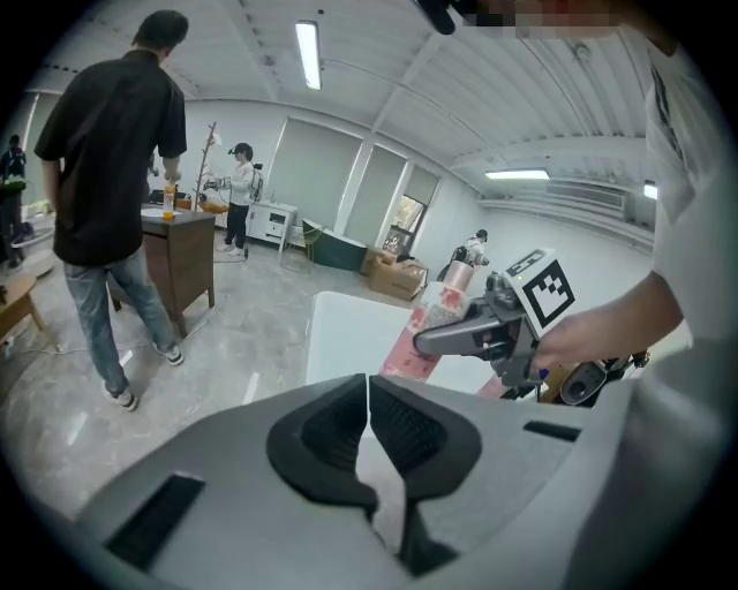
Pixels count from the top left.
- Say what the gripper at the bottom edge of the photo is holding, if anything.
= It isn't holding anything.
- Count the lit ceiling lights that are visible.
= There are three lit ceiling lights.
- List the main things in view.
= People, grippers, a pink bottle, a wooden desk, a white table, a cardboard box, a white cabinet, ceiling lights
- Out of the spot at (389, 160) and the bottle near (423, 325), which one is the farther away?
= spot at (389, 160)
